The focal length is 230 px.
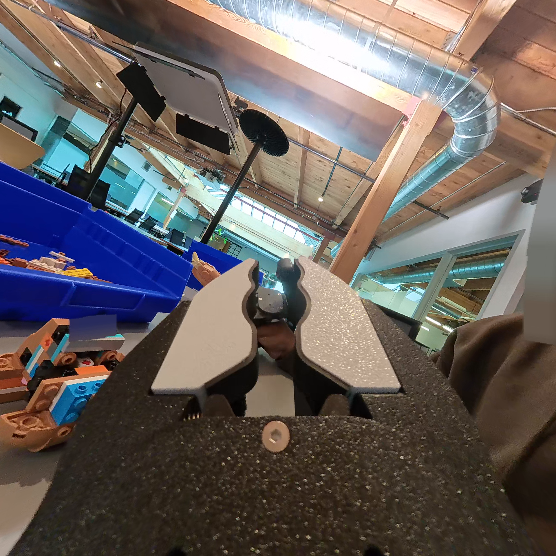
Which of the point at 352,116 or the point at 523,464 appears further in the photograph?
the point at 352,116

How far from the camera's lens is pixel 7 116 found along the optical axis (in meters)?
1.780

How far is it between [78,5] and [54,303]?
170.51 inches

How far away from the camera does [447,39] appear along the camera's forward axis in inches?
74.42

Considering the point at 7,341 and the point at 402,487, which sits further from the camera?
the point at 7,341

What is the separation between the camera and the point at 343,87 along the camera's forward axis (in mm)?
2126

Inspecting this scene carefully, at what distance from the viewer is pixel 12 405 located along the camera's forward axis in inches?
5.28

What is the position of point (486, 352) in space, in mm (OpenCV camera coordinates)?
(258, 92, 289)

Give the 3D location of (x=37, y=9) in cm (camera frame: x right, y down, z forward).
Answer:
(-379.7, -423.1, 368.2)

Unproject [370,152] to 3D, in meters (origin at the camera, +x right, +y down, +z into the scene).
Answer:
(0.833, -1.129, 2.093)

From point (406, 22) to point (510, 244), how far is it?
212.3 centimetres

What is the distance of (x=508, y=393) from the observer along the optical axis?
0.241m

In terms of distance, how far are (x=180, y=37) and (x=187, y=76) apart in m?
2.653

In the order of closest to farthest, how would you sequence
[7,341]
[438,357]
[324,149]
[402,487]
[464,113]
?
1. [402,487]
2. [7,341]
3. [438,357]
4. [464,113]
5. [324,149]

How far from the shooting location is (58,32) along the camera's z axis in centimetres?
432.5

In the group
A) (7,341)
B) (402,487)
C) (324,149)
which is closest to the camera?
(402,487)

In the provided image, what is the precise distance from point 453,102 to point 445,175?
75.3 centimetres

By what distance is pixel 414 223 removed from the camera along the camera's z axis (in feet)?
14.461

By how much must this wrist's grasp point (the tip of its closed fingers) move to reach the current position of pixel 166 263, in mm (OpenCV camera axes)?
(-173, -14, 222)

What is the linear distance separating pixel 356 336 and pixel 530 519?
0.249 metres

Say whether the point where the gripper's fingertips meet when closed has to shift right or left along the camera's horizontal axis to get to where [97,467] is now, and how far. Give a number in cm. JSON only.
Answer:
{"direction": "left", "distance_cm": 3.7}

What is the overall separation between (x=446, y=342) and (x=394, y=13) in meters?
2.862

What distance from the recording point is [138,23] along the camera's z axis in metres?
2.459

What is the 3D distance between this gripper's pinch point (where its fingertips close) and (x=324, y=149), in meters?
4.515

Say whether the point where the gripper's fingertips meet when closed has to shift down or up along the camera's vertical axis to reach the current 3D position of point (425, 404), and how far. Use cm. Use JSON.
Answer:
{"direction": "down", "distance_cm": 4.2}

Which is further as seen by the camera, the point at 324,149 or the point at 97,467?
the point at 324,149

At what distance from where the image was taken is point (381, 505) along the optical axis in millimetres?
41
